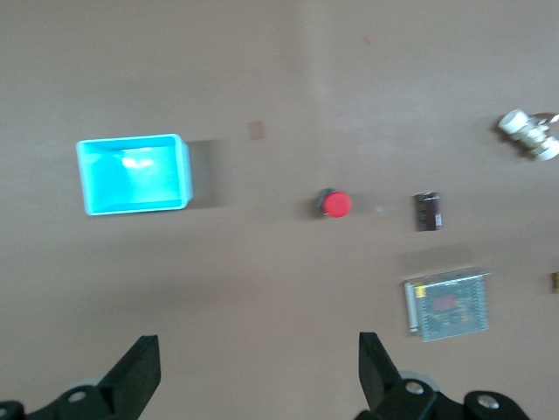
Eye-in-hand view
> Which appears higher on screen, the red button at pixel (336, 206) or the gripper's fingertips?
The red button at pixel (336, 206)
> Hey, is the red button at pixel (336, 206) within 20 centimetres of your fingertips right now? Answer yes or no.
No
